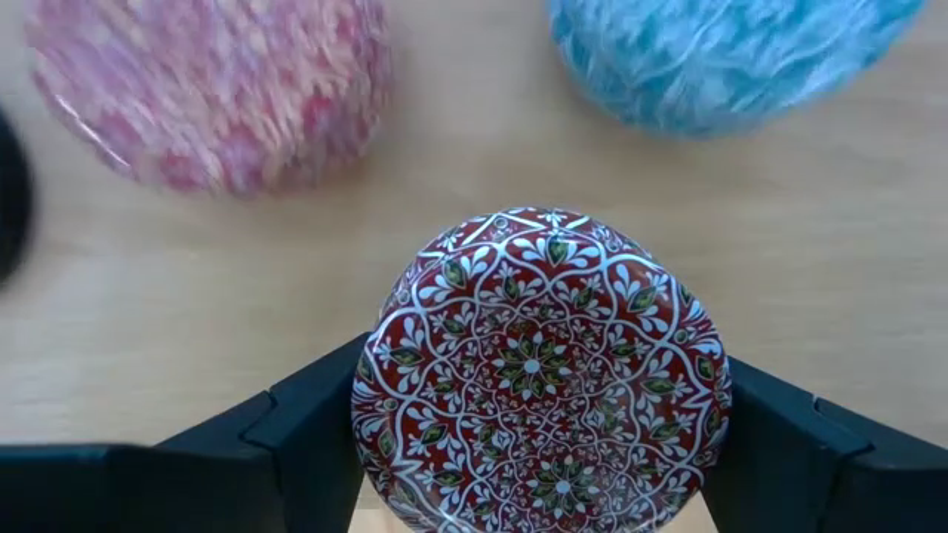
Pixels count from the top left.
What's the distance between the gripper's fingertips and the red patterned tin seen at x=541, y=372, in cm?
That's about 3.6 cm.

